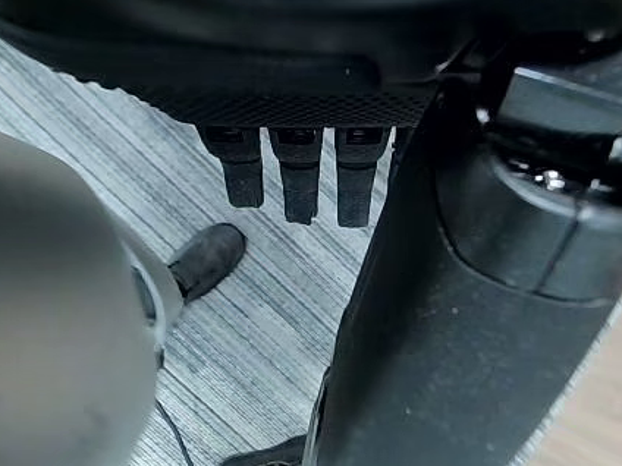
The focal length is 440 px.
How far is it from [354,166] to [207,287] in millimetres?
454

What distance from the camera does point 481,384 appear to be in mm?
64

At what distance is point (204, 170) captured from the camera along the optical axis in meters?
0.62

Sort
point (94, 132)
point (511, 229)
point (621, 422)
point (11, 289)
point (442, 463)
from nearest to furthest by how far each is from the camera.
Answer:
point (511, 229) → point (442, 463) → point (11, 289) → point (621, 422) → point (94, 132)

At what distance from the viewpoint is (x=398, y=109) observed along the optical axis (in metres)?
0.09

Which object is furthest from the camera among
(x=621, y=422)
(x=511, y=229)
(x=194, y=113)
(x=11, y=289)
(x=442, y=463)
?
(x=621, y=422)

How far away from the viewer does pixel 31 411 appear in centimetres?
14.3

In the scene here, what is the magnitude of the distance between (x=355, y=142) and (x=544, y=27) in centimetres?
8.6

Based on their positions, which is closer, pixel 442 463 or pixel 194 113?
pixel 442 463

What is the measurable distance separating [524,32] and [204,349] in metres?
0.62

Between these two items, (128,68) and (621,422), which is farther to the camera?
(621,422)

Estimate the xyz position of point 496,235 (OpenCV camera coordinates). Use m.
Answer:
(0.022, 0.000, 0.052)

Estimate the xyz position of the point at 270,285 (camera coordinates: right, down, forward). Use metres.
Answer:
(-0.055, 0.071, 0.624)

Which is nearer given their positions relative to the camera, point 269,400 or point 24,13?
point 24,13

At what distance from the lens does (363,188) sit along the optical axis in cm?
16.5

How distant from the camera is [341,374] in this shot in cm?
8.1

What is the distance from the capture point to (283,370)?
2.037ft

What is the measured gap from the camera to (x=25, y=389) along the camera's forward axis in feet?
0.46

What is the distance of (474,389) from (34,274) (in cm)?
14.1

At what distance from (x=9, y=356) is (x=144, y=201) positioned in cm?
50.4

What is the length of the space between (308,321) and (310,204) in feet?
1.51

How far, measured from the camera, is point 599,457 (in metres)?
0.50

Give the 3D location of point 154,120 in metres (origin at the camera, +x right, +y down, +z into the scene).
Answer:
(-0.215, -0.156, 0.619)
